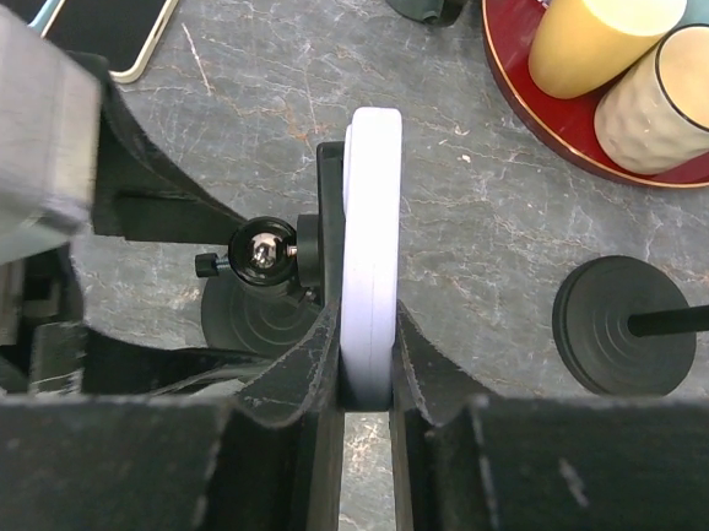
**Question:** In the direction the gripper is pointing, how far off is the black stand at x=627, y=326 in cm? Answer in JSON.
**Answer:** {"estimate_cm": 10.0}

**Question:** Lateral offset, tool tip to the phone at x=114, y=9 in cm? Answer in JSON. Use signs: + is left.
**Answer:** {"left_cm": 19.8}

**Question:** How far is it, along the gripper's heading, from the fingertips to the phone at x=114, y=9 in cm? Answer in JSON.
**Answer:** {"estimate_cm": 30.0}

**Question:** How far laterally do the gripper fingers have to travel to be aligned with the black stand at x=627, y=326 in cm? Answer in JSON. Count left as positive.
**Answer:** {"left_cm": -19.1}

